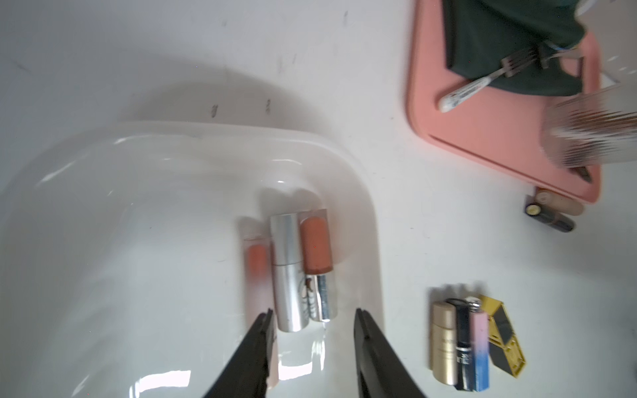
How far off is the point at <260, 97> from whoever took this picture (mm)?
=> 177 mm
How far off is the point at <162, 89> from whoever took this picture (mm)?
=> 153 mm
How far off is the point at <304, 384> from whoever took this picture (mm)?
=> 172 mm
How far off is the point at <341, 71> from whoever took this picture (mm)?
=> 206 mm
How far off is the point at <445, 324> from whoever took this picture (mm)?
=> 211 mm
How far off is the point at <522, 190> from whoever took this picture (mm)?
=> 293 mm
